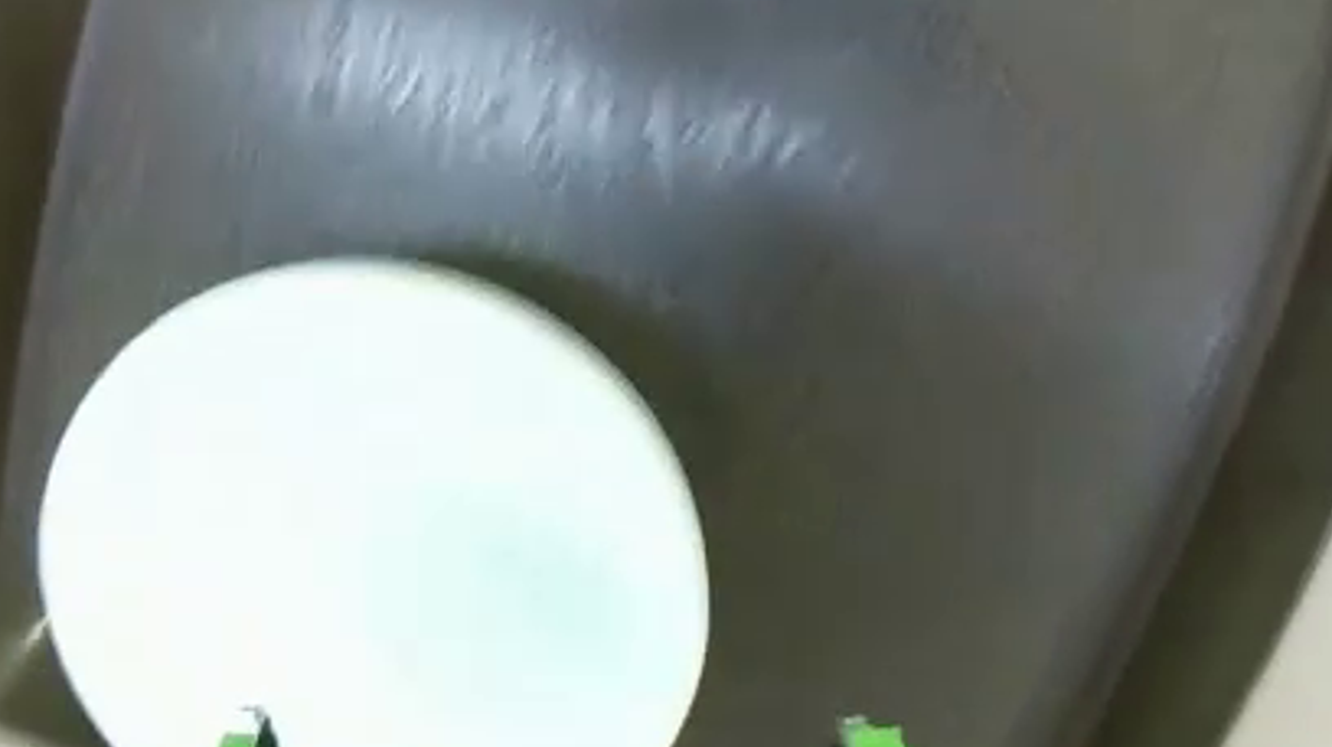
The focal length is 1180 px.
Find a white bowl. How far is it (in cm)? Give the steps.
Pixel: (360, 497)
Edges: (76, 413), (680, 723)
Size in the image = √((680 - 76)² + (723 - 413)²) = 679 px
Real size ≈ 11.1 cm
Distance from the camera = focal length × real size / size in the image = 1180 × 11.1 / 679 = 19.3 cm
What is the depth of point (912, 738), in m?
0.249
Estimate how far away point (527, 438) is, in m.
0.177
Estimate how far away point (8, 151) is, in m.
0.218
